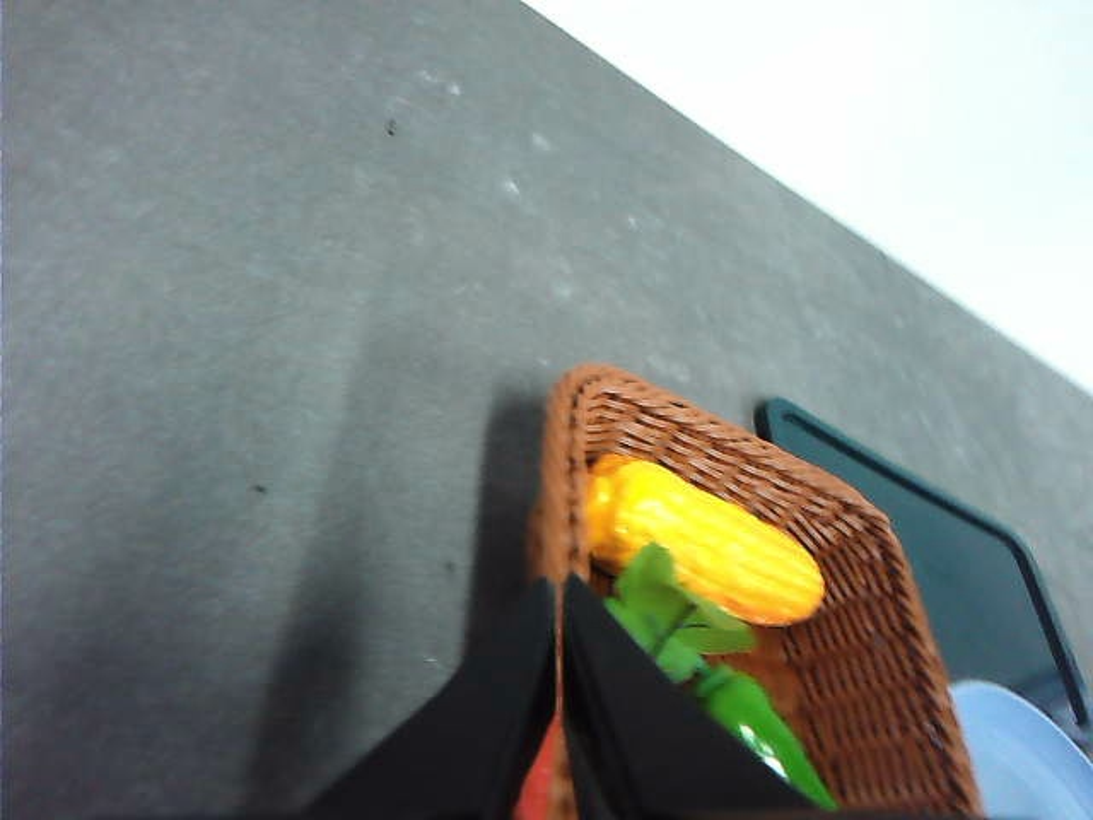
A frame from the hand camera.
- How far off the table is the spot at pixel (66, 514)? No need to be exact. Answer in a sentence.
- Measured up from the table, the spot at pixel (66, 514) is at 0 centimeters.
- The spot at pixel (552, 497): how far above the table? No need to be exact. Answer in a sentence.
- Relative to the table, the height of the spot at pixel (552, 497) is 6 centimeters.
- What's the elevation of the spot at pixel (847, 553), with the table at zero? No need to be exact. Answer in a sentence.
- Relative to the table, the height of the spot at pixel (847, 553) is 5 centimeters.
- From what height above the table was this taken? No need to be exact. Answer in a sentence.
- The camera is 24 centimeters above the table.
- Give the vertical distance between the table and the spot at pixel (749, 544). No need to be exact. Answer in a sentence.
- Measured up from the table, the spot at pixel (749, 544) is at 6 centimeters.
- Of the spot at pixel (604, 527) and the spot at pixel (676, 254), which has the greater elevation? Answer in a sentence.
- The one that's higher is the spot at pixel (604, 527).
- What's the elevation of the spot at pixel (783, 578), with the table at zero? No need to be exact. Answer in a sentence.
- The spot at pixel (783, 578) is 5 centimeters above the table.
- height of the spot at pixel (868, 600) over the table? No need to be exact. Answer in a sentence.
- Relative to the table, the height of the spot at pixel (868, 600) is 5 centimeters.
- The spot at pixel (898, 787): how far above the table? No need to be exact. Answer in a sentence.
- Relative to the table, the height of the spot at pixel (898, 787) is 4 centimeters.
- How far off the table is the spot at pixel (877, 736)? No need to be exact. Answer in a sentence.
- Measured up from the table, the spot at pixel (877, 736) is at 4 centimeters.
